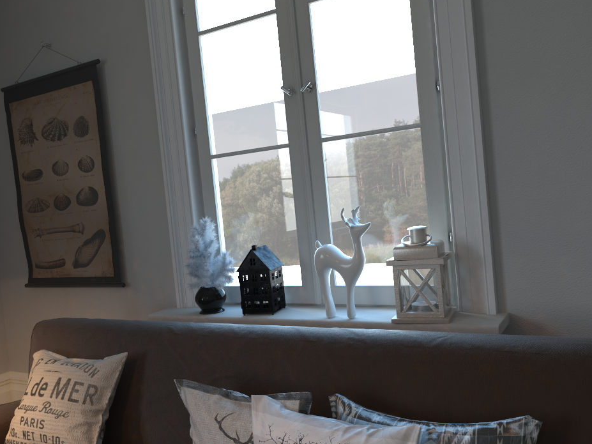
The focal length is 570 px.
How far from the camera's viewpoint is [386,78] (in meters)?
2.14

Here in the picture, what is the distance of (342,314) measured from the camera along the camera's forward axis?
2165mm

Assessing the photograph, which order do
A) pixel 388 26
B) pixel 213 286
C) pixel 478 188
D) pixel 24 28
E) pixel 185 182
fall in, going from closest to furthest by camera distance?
pixel 478 188, pixel 388 26, pixel 213 286, pixel 185 182, pixel 24 28

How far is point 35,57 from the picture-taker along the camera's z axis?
3.06 meters

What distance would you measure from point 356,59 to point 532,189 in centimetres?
82

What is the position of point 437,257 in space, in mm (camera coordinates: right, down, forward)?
(472, 117, 1896)

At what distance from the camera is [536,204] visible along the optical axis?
188 centimetres

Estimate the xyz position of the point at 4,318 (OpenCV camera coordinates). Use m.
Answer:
(-1.77, 0.59, 3.40)

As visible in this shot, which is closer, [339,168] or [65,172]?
[339,168]

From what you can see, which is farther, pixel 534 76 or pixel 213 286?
pixel 213 286

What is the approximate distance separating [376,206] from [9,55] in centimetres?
233

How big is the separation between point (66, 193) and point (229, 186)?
1.00 meters

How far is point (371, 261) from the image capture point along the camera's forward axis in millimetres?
2239

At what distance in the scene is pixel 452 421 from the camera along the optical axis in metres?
1.43

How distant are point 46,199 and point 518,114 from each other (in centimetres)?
240

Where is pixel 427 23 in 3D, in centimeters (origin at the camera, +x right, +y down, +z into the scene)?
(47, -71, 205)

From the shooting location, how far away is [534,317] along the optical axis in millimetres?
1917

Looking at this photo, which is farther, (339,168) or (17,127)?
(17,127)

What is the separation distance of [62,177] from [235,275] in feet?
3.75

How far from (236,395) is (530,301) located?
104 centimetres

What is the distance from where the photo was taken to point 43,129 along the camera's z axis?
9.88 ft

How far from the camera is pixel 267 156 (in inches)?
95.9

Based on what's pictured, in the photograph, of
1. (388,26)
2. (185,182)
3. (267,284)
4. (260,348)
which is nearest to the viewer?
(260,348)
